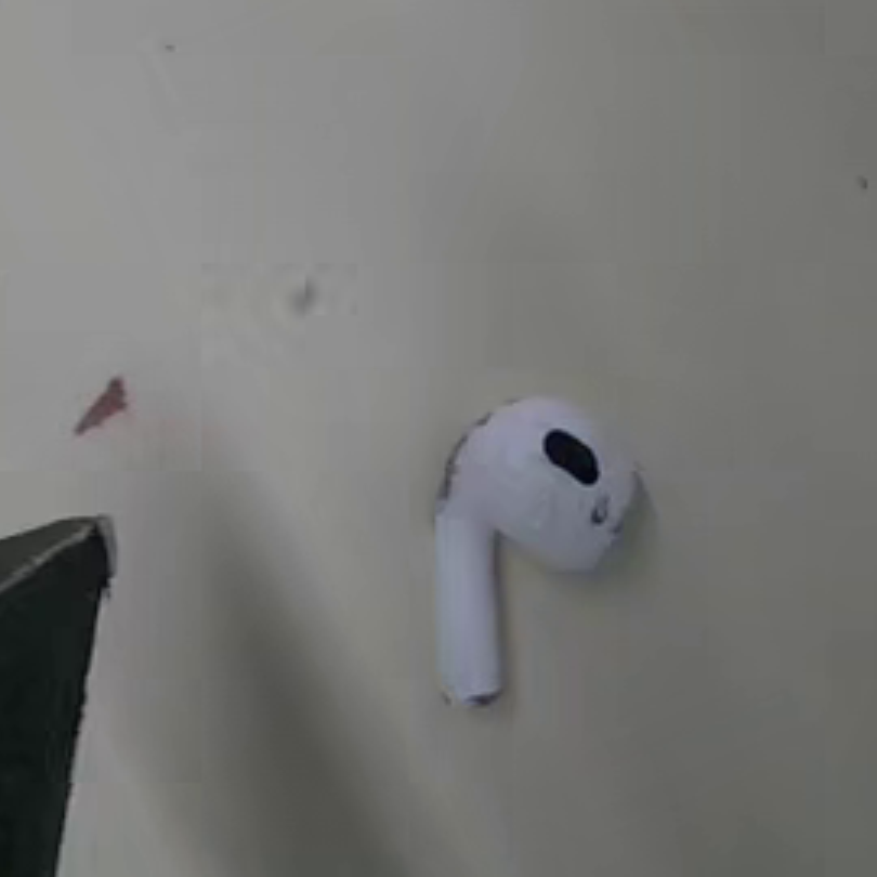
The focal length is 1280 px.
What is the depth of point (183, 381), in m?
0.126
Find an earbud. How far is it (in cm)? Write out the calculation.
Pixel: (527, 492)
Opposite edges: (435, 621), (593, 424)
Apparent size = √((593 - 435)² + (621 - 424)²) = 253 px
True size ≈ 2.5 cm
Depth = focal length × true size / apparent size = 1280 × 2.5 / 253 = 12.6 cm
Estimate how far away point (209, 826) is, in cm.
12.7
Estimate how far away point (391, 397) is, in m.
0.125
